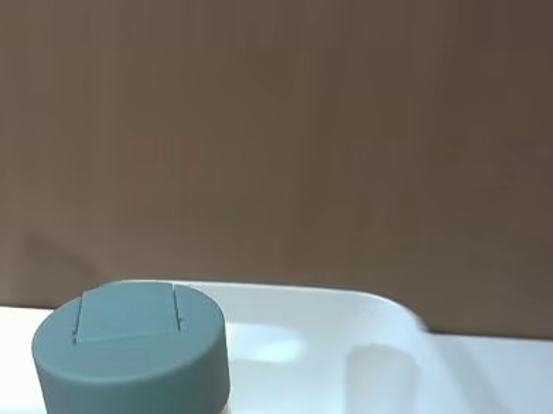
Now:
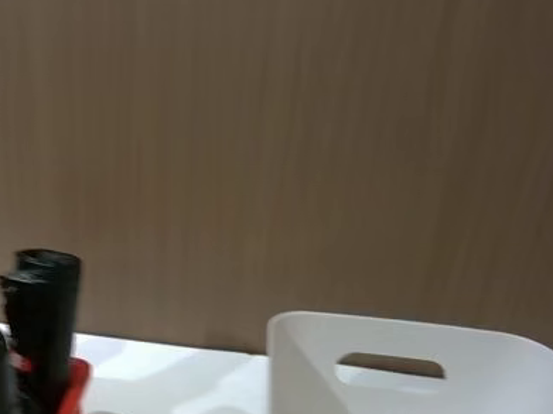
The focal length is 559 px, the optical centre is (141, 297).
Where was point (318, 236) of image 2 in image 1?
[169, 183]
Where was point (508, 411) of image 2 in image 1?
[360, 374]
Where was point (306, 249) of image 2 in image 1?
[157, 198]
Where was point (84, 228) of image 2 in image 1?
out of view
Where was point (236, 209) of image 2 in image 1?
[74, 157]
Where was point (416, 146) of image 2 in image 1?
[264, 73]
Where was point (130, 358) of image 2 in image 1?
out of view
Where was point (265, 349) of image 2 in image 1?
hidden
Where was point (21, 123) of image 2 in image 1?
out of view
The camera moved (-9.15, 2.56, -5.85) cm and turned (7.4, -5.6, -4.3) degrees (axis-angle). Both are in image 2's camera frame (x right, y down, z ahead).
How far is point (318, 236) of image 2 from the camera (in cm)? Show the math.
In image 1: (169, 183)
Lens distortion: small
Without the rotation = (169, 183) rotated by (-7.4, 5.6, 4.3) degrees = (229, 260)
Disparity in x = 229 - 318 = -89 px
Pixels from centre = 229 - 141 = 88 px
Depth = (focal length * move right - pixels from centre * move ahead) / disparity = (559 * (-9.15) - 88 * (-5.85)) / (-89) = (-5114.85 - (-514.8)) / (-89) = -4600.05 / (-89) = 51.7 cm
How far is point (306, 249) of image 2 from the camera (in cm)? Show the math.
In image 1: (157, 198)
Lens distortion: small
Without the rotation = (157, 198) rotated by (-7.4, 5.6, 4.3) degrees = (216, 274)
Disparity in x = 216 - 306 = -90 px
Pixels from centre = 216 - 141 = 75 px
Depth = (focal length * move right - pixels from centre * move ahead) / disparity = (559 * (-9.15) - 75 * (-5.85)) / (-90) = (-5114.85 - (-438.75)) / (-90) = -4676.1 / (-90) = 52.0 cm
